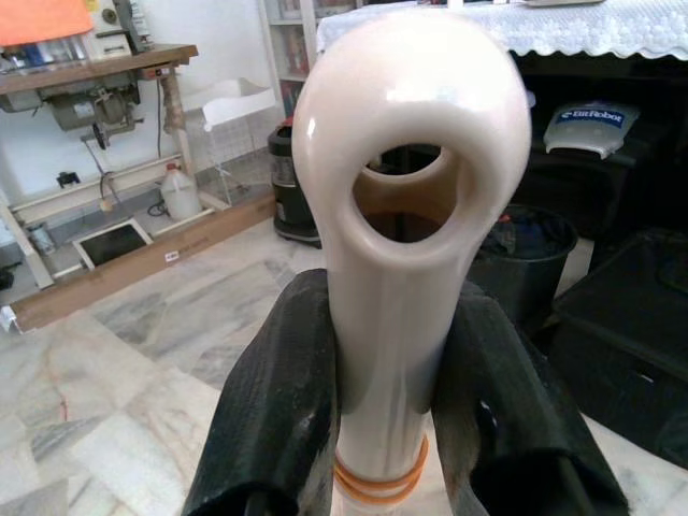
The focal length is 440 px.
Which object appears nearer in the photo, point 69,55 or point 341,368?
point 341,368

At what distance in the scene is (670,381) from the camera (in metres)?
0.790

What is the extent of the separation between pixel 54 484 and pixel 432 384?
119.4 cm

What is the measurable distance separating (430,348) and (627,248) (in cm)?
114.7

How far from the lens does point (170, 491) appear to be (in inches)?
35.99

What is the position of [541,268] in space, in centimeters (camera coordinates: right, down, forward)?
(43.6, 2.7, 99.2)

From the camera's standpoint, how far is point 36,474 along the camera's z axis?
0.984m

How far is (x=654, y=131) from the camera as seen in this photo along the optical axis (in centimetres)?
99.6

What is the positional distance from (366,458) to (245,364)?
39 millimetres

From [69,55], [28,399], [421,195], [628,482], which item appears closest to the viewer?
[421,195]

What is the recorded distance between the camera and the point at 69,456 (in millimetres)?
1012

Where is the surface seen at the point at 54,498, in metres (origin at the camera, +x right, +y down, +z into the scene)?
(-0.625, 0.514, 0.933)

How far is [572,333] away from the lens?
890mm

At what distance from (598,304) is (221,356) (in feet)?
3.093

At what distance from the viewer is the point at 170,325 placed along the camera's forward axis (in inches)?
53.81

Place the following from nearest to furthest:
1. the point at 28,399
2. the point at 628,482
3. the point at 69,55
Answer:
the point at 628,482
the point at 28,399
the point at 69,55

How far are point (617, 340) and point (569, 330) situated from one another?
87 millimetres

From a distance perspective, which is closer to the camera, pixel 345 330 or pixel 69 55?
pixel 345 330

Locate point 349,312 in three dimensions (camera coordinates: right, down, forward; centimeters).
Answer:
(0.0, 0.9, 6.9)

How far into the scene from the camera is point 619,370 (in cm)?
84.8

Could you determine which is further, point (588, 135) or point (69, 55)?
point (69, 55)

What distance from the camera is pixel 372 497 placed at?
0.331ft

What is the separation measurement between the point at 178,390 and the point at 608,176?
1.162 m
